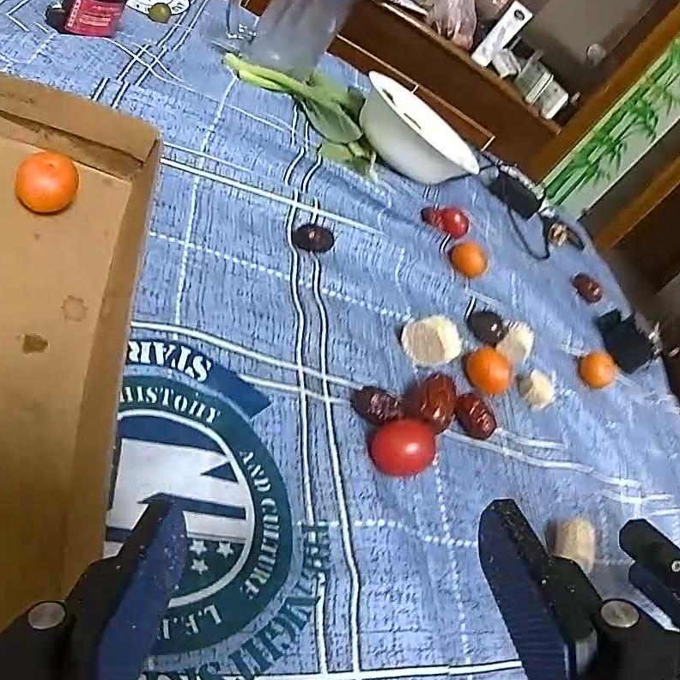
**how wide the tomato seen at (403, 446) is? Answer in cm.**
3.6

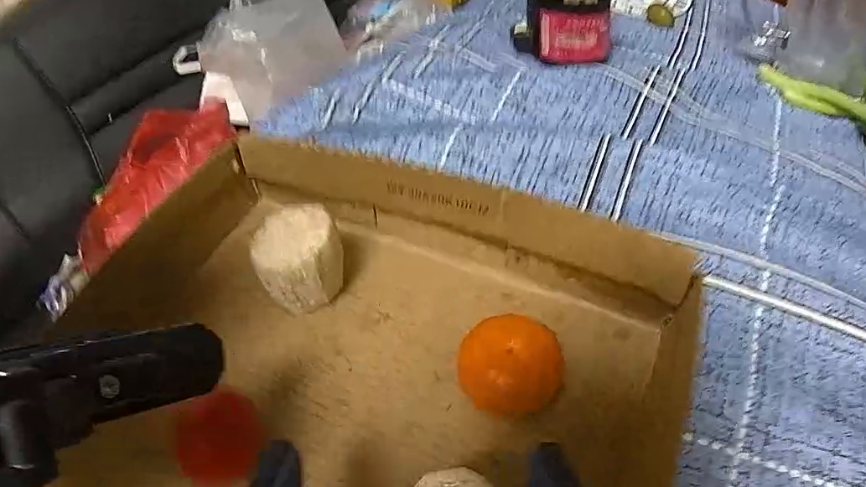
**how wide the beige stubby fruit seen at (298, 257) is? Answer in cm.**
3.5

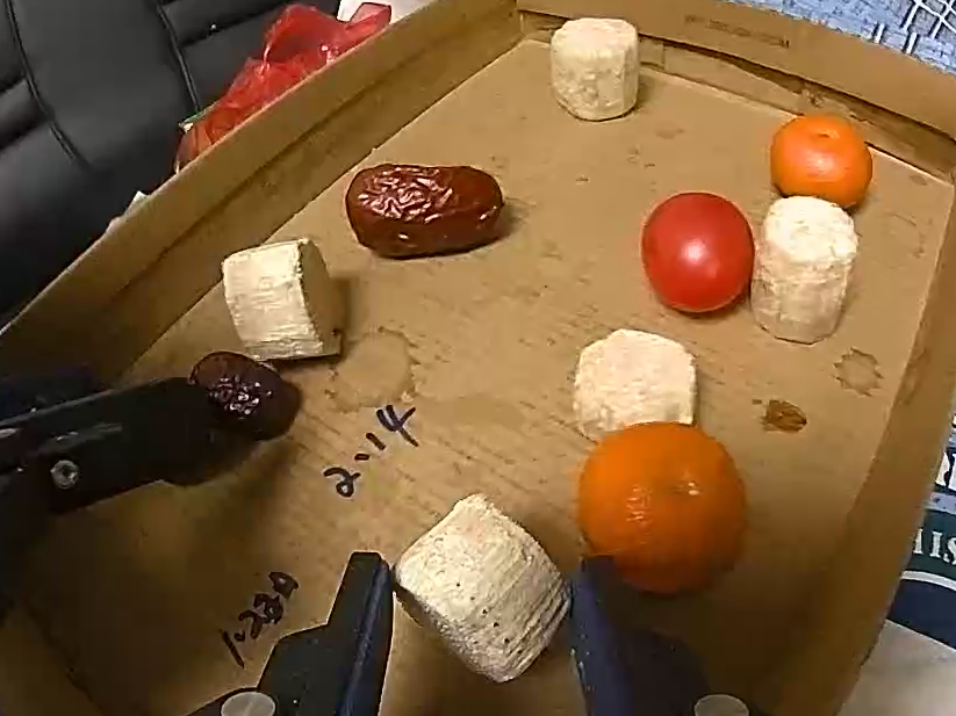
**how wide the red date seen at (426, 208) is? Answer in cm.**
2.6

